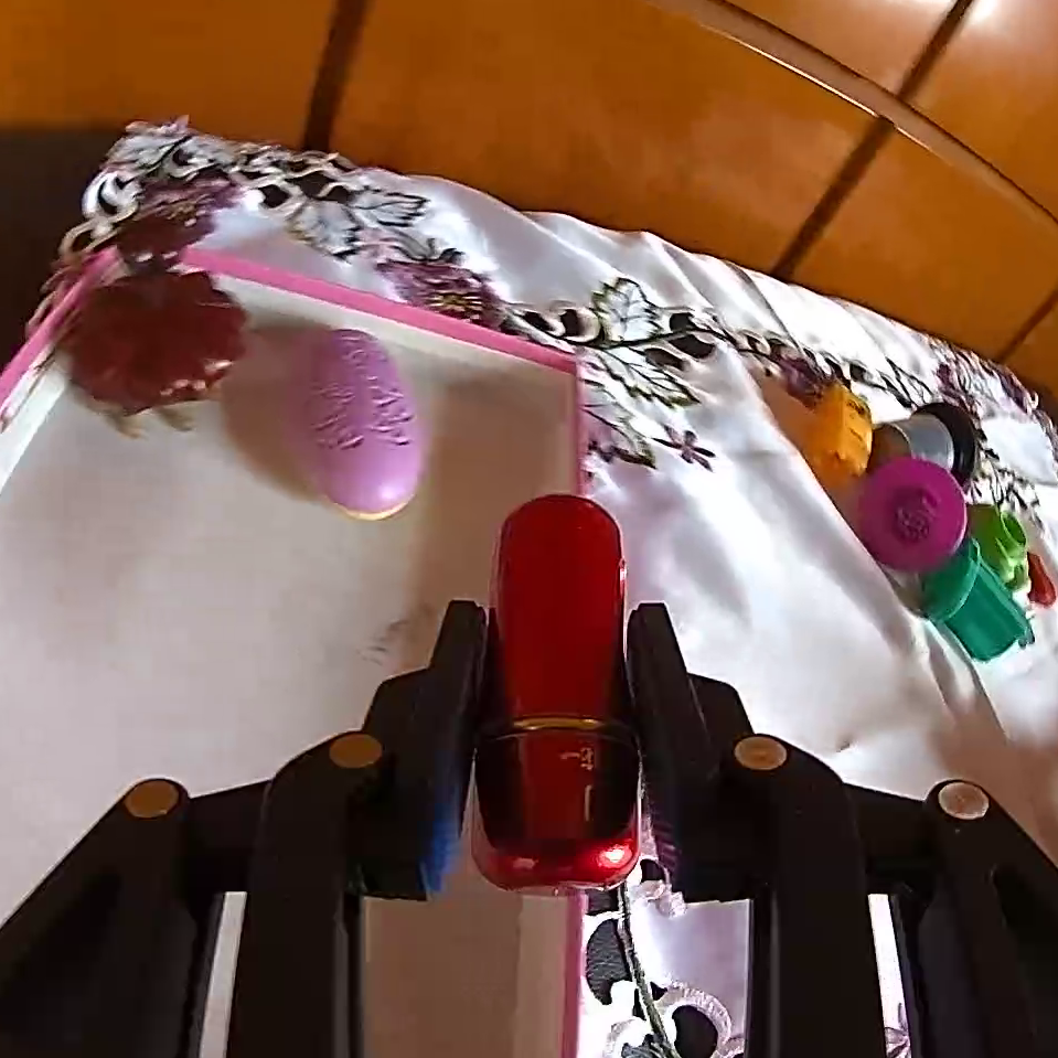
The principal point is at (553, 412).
**I need the 3D location of the glossy red cylinder in the camera's coordinate frame (x right, y down, z forward). What is it in mm?**
(1, 34, 99)

